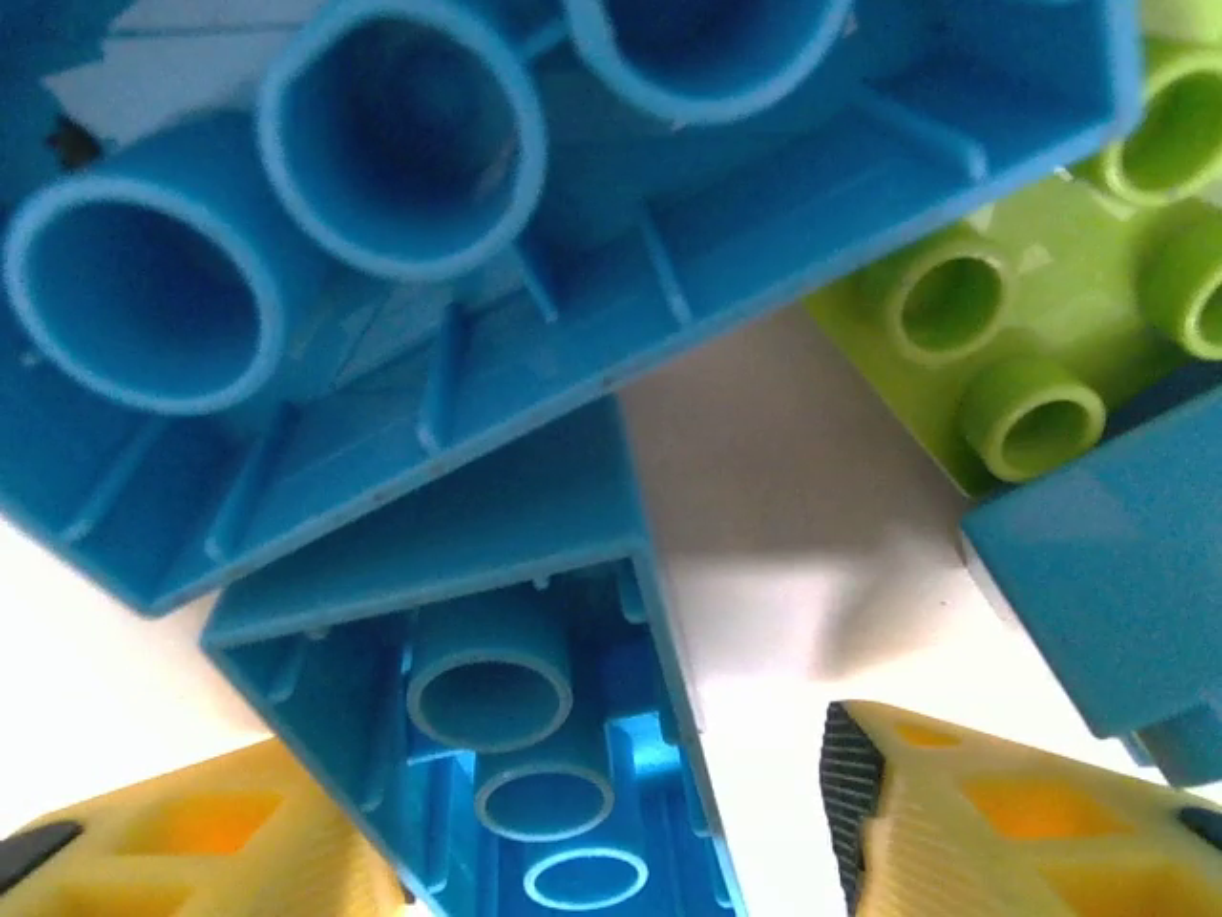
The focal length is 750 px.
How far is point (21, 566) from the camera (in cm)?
7.5
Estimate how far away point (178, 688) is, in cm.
8.9
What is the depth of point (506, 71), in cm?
3.4
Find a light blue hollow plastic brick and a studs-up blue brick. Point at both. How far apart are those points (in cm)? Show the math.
Light blue hollow plastic brick: at (455, 658), depth ≈ 5.7 cm
Studs-up blue brick: at (1100, 553), depth ≈ 5.5 cm
Difference across the image ≈ 4.9 cm
Depth difference = 5.7 − 5.5 = 0.2 cm
Distance = √(difference across the image² + depth difference²) = √(4.9² + 0.2²) = 4.9 cm
